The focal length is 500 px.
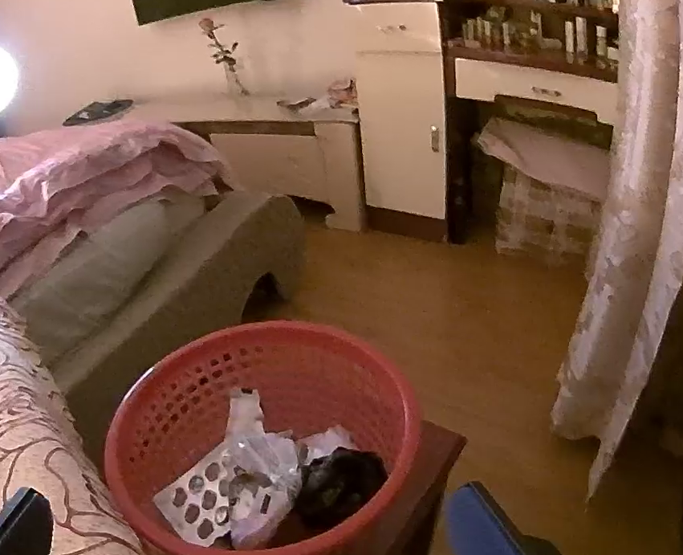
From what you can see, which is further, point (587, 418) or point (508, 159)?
point (508, 159)

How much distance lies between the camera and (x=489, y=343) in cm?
118.0

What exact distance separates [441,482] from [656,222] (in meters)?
0.462

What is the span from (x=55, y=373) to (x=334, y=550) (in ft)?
2.487

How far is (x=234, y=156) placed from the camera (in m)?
1.780

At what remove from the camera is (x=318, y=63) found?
1888 mm

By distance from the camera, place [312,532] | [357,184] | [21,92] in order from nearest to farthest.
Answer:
[312,532]
[357,184]
[21,92]

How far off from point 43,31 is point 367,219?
8.072 ft

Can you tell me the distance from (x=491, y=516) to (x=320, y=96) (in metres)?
1.818

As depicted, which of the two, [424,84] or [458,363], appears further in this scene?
[424,84]

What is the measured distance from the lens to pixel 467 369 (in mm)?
1104

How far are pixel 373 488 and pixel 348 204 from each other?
1.456 m

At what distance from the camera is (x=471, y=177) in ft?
5.308

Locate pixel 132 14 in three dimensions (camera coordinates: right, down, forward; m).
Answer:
(-0.984, -1.402, 2.129)

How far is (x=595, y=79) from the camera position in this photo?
1095mm

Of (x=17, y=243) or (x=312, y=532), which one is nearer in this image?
(x=312, y=532)

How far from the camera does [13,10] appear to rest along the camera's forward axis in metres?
2.428

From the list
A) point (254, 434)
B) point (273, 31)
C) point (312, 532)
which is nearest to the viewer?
point (312, 532)

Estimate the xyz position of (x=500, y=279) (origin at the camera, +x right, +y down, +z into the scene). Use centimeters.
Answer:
(47.2, -0.7, 141.6)

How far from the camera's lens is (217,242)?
3.628 ft

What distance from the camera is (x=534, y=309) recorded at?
4.204 feet

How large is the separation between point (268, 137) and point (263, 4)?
684 mm

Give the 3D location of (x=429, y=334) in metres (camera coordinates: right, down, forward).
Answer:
(0.222, 0.137, 1.221)
